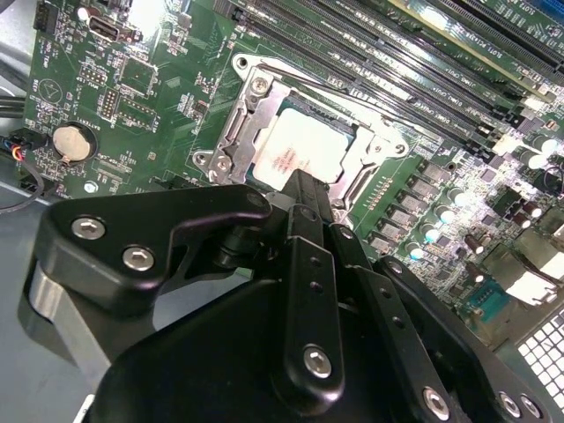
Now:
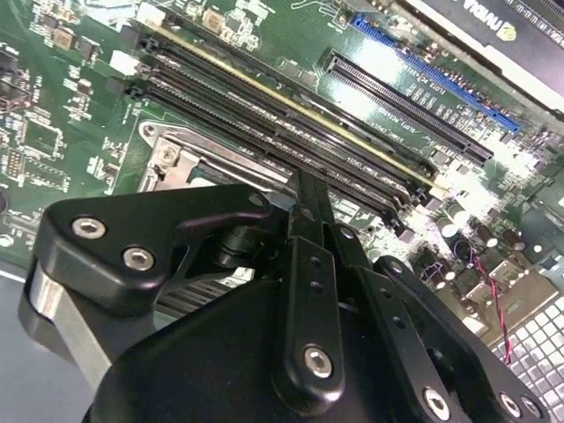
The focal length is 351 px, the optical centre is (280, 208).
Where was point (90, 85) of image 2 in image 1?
[190, 18]
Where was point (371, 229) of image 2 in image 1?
[452, 166]
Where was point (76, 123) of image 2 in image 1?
[172, 58]
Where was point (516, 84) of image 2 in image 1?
out of view
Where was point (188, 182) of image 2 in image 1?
[277, 115]
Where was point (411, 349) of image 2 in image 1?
on the gripper
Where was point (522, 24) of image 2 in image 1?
out of view
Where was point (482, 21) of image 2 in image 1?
out of view
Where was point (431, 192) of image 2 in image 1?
[523, 113]
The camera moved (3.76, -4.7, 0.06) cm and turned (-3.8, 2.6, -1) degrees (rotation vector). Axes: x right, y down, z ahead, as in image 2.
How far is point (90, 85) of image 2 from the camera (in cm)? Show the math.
Same point in image 1: (190, 18)
Lens distortion: small
Without the rotation = (190, 18) rotated by (3.8, -2.6, 1) degrees = (173, -18)
Disparity in y = -18 − 85 = -103 px
Pixels from centre = -18 − 208 = -226 px
Depth = (focal length × move down − pixels from centre × move ahead) / disparity = (351 × (-4.7) − (-226) × 0.06) / (-103) = (-1649.7 − (-13.56)) / (-103) = -1636.14 / (-103) = 15.9 cm
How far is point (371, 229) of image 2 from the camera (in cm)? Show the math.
Same point in image 1: (452, 166)
Lens distortion: small
Without the rotation = (452, 166) rotated by (3.8, -2.6, 1) degrees = (435, 146)
Disparity in y = 146 − 229 = -83 px
Pixels from centre = 146 − 208 = -62 px
Depth = (focal length × move down − pixels from centre × move ahead) / disparity = (351 × (-4.7) − (-62) × 0.06) / (-83) = (-1649.7 − (-3.72)) / (-83) = -1645.98 / (-83) = 19.8 cm
